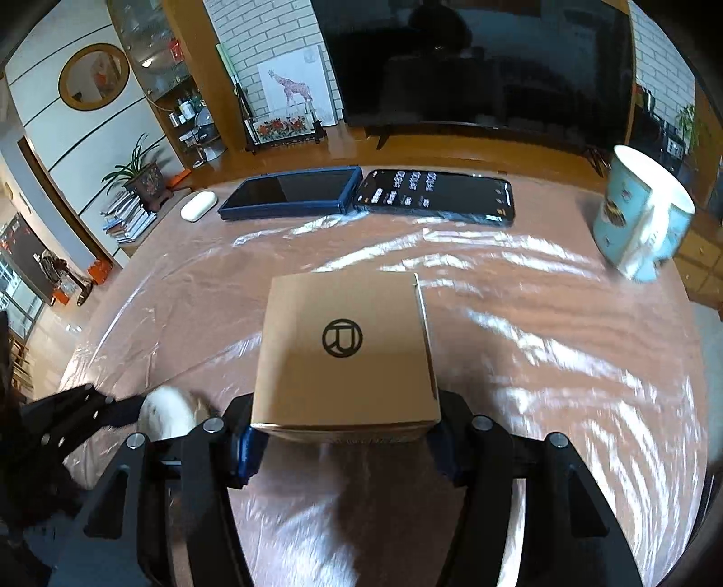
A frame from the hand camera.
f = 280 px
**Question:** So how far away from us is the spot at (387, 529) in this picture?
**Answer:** The z-distance from the camera to the spot at (387, 529) is 10.0 cm.

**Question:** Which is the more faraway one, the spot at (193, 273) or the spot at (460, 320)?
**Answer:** Of the spot at (193, 273) and the spot at (460, 320), the one with the larger depth is the spot at (193, 273).

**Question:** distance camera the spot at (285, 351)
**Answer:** The range from the camera to the spot at (285, 351) is 8.7 cm.

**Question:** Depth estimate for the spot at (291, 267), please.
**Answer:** The camera is separated from the spot at (291, 267) by 21.7 cm.

